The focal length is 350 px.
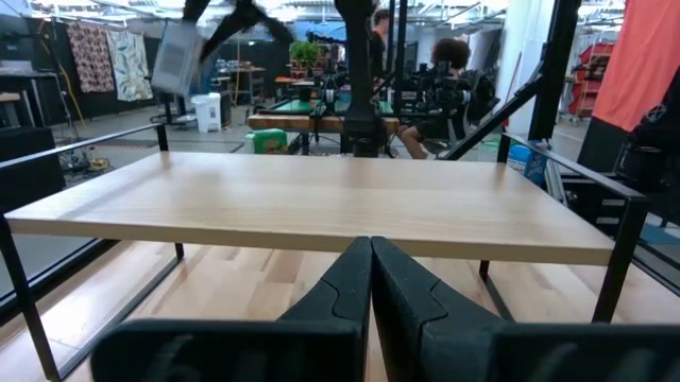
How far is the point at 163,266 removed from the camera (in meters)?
0.449

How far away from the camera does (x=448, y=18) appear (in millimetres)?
3210

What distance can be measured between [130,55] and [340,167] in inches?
210.98

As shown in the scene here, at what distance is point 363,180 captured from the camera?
32.7 cm

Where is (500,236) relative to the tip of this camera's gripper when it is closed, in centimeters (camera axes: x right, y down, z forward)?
(9.3, 0.9, 11.3)

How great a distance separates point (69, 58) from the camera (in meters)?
3.946

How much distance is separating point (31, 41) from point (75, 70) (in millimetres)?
479

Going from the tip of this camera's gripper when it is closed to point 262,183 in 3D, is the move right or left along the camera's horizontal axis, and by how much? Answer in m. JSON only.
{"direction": "left", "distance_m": 0.083}

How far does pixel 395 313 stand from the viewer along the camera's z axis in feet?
0.244

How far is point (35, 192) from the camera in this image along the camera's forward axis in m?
2.669

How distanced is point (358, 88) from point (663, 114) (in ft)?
2.124

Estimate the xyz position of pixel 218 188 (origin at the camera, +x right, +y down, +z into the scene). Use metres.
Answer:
(-0.109, -0.005, 0.300)

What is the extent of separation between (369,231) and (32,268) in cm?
44.7

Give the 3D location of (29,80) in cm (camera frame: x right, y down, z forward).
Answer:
(-317.0, -114.9, 344.6)

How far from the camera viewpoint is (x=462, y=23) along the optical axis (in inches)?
128.62

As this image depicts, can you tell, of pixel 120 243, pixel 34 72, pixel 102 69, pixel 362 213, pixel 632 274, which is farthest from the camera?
pixel 102 69

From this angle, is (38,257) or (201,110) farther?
(201,110)

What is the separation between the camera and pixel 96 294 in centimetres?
39.3

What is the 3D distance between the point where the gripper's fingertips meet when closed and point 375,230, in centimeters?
11.7

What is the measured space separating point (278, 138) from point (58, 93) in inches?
180.38

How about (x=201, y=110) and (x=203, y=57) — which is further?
(x=201, y=110)

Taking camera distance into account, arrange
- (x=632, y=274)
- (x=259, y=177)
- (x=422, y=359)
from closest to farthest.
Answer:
(x=422, y=359)
(x=259, y=177)
(x=632, y=274)

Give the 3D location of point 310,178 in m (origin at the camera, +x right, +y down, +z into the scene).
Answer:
(-0.030, -0.014, 0.328)

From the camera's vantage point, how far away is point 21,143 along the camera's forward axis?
2.807m

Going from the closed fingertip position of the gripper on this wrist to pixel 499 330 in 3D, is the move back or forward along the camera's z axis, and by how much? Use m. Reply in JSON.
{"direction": "back", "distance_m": 0.073}

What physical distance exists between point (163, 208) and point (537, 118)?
74.0 cm
